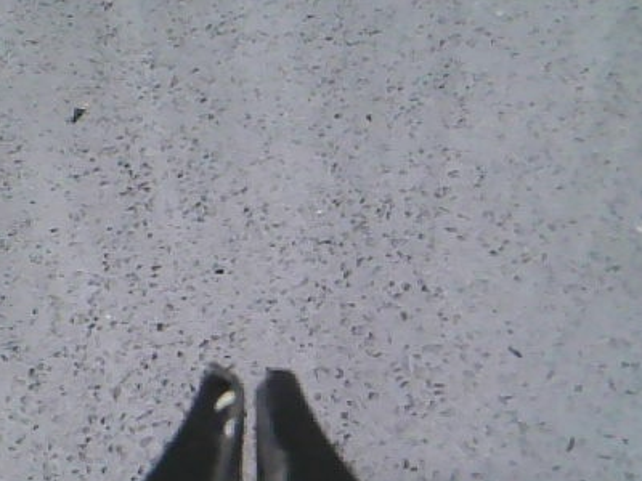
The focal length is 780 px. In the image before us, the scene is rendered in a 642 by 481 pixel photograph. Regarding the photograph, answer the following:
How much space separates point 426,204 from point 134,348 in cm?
10.6

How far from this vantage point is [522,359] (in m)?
0.226

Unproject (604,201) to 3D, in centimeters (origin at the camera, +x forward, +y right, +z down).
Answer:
(26.4, 9.1, -1.3)

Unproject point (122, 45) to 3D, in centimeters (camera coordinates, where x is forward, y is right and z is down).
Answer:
(32.2, -8.3, -8.2)

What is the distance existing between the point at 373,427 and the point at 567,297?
72 millimetres

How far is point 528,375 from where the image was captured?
0.223m

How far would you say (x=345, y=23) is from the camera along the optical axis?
1.085ft

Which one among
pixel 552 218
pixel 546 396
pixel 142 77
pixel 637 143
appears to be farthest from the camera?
pixel 142 77

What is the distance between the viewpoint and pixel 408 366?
224 mm

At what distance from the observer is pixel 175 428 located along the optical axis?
0.694 feet

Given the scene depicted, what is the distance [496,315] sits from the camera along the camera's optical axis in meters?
0.235

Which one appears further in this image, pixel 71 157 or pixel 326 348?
pixel 71 157

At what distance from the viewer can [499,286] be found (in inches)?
9.54

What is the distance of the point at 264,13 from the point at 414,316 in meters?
0.166

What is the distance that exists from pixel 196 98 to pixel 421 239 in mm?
107

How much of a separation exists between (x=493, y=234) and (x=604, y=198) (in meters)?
0.040

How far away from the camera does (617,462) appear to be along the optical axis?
0.207 m

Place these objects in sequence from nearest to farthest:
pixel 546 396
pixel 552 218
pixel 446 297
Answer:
pixel 546 396 → pixel 446 297 → pixel 552 218

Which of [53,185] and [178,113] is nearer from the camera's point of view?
[53,185]

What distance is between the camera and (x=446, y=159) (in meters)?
0.277

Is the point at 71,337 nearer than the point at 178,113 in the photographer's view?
Yes

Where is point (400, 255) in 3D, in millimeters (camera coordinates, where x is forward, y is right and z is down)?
(250, 25, 5)

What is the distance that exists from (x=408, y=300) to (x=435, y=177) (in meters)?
0.053
